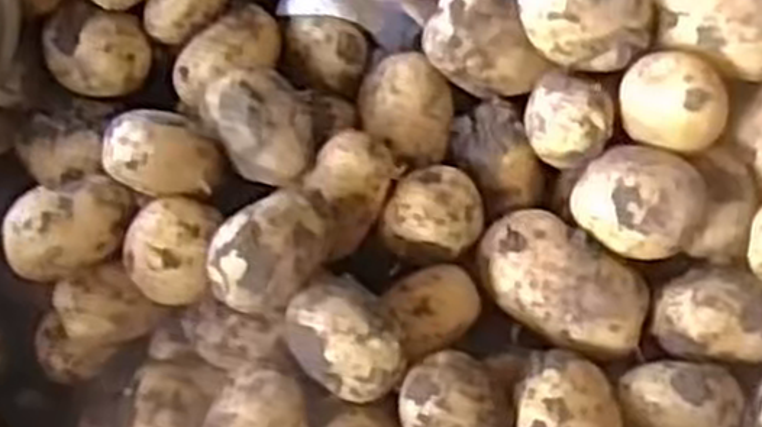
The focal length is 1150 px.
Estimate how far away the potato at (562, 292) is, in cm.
80.5
